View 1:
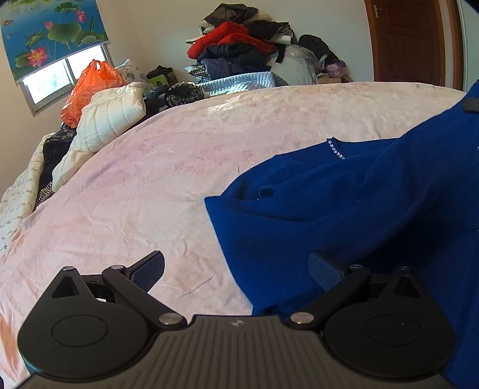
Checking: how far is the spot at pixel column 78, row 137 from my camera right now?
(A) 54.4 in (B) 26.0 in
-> (B)
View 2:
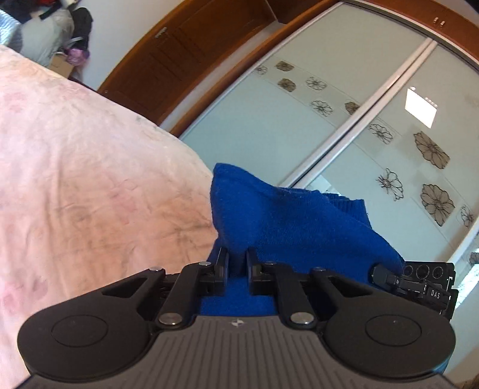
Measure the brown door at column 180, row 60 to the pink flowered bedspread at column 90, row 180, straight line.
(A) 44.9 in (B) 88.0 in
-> (B)
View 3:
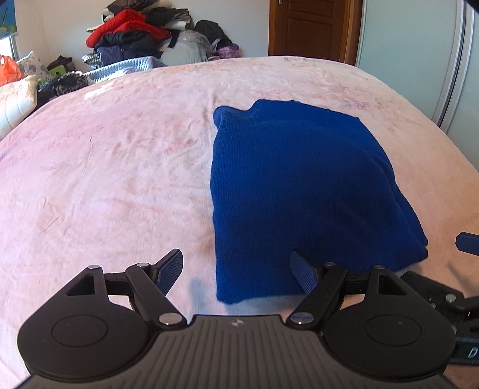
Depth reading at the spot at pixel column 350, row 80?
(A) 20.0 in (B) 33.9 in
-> (A)
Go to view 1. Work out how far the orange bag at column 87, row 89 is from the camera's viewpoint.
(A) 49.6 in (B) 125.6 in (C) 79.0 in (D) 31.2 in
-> (D)
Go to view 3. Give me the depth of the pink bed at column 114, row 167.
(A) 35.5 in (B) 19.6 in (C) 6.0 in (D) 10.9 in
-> (D)
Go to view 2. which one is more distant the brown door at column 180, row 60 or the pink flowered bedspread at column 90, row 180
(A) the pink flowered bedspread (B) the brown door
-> (B)
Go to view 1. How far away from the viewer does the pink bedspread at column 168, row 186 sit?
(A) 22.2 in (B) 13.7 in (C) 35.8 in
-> (B)
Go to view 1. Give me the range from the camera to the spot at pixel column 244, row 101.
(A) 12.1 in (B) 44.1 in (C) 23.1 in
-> (C)
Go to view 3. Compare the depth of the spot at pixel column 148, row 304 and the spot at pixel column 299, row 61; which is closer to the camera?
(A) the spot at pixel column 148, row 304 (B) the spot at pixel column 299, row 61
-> (A)
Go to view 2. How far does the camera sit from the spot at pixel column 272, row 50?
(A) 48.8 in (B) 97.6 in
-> (A)
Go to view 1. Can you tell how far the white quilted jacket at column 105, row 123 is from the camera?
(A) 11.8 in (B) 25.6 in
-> (B)
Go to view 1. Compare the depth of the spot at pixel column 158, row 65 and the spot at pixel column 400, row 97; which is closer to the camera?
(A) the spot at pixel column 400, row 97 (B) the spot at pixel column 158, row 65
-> (A)
